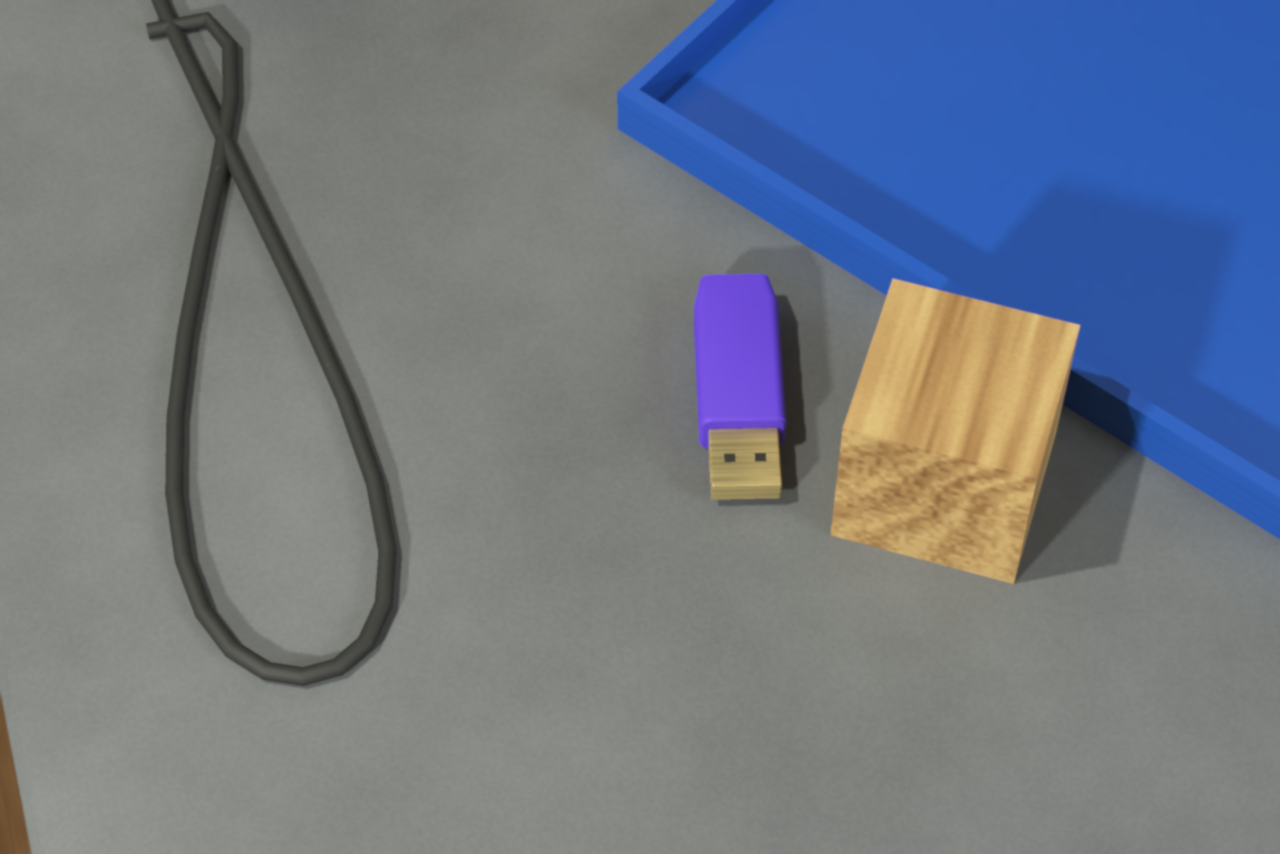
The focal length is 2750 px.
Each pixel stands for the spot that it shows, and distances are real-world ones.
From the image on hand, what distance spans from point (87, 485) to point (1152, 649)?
0.184m

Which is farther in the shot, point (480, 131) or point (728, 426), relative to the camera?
point (480, 131)

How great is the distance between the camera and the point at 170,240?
50.8cm

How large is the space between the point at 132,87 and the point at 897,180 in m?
0.148

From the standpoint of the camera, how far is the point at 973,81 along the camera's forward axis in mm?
527

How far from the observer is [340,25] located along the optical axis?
21.21 inches

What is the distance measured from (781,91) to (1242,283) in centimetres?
9.4

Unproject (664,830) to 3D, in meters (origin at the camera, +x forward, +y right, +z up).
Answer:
(0.439, 0.004, -0.065)

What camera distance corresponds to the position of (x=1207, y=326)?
19.43 inches

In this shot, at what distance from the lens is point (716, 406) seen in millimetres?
475

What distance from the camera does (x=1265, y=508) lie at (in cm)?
46.8

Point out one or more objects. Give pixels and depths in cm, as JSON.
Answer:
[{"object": "cube", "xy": [952, 430], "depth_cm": 44.5}]

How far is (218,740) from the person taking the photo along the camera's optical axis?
448 millimetres

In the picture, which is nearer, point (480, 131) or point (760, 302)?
point (760, 302)

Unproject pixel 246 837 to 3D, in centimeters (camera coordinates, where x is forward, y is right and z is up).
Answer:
(43.8, -6.3, -6.5)

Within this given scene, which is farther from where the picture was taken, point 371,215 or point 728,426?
point 371,215

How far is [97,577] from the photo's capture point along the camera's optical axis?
18.35 inches

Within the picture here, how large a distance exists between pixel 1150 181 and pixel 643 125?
0.313 feet
